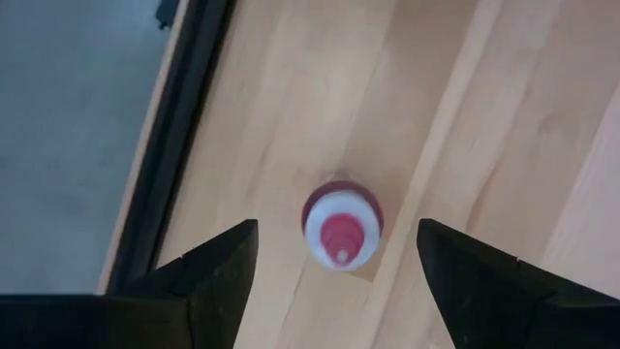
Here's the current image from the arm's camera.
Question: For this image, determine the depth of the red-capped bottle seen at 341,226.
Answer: 4 inches

